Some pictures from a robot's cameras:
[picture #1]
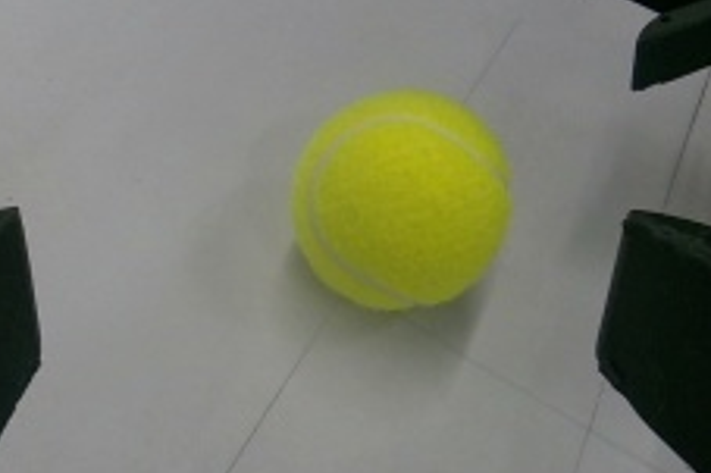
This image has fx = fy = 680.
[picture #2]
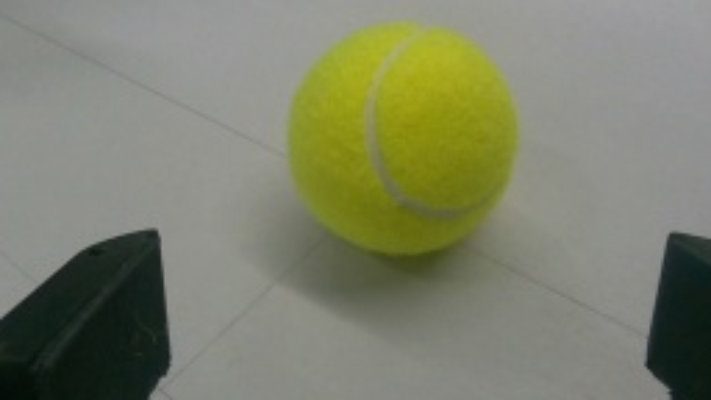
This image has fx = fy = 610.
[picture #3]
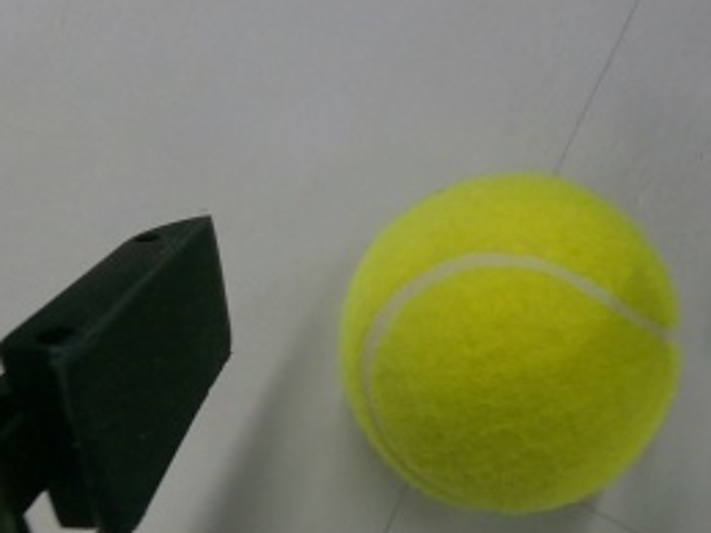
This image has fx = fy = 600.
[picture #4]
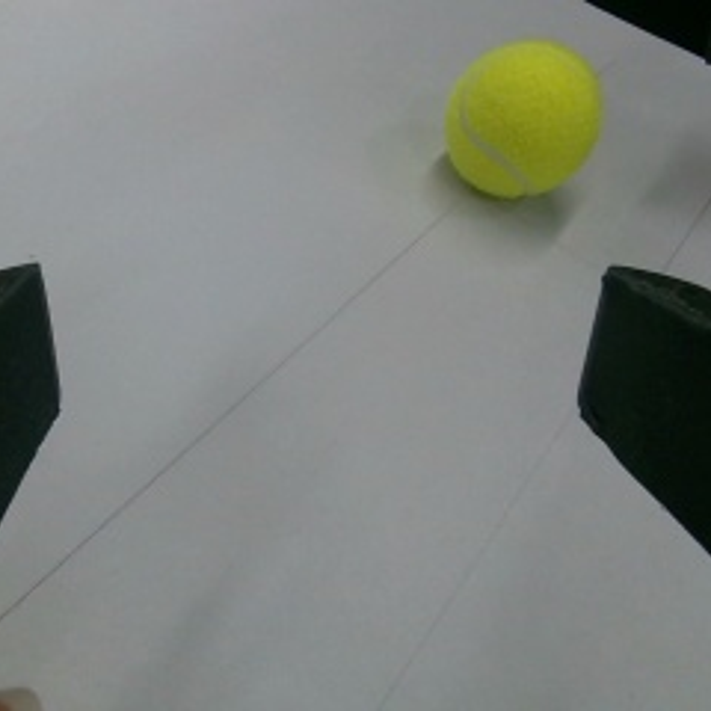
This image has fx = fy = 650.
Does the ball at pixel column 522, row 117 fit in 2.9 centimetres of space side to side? no
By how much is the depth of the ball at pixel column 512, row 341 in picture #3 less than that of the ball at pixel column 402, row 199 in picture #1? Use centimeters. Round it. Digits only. 9
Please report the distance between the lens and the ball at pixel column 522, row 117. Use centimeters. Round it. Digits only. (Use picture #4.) 26
